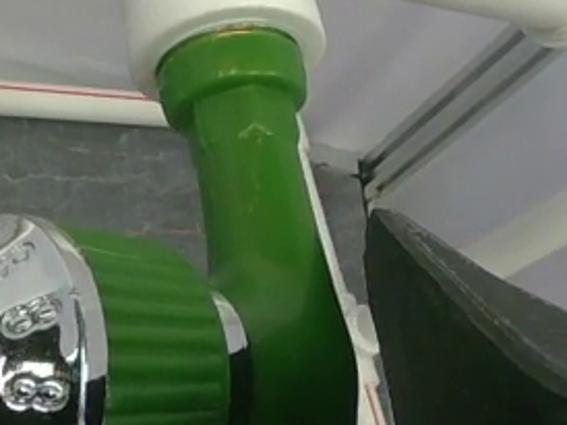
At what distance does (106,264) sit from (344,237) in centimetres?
60.0

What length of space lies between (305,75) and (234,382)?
6.5 cm

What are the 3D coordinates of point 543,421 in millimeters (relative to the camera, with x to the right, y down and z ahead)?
(25, 20, 84)

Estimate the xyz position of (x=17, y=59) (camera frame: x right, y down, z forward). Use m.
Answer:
(-0.205, -0.118, 0.599)

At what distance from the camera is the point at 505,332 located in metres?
0.10

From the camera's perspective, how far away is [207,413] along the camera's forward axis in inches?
3.91

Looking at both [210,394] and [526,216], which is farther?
[526,216]

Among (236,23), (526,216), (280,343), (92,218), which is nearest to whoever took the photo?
(280,343)

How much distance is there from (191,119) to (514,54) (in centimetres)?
52.2

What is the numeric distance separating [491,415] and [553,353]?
12 mm

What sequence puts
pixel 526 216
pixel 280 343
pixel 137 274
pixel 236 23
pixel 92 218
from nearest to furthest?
pixel 137 274, pixel 280 343, pixel 236 23, pixel 526 216, pixel 92 218

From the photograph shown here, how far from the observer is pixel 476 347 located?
0.330 ft

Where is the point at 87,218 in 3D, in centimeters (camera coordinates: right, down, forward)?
(-13.7, 0.4, 56.1)

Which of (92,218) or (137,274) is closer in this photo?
(137,274)

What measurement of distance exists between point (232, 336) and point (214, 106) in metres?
0.05

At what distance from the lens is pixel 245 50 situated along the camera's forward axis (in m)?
0.14

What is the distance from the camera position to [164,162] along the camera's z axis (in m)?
0.62

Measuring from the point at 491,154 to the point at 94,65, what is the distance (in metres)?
0.32

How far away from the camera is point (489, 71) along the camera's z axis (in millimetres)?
639

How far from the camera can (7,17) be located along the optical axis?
56.4 cm

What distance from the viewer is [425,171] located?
71.5 cm

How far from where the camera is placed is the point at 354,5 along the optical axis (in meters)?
0.59

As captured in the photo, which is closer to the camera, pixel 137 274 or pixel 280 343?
pixel 137 274
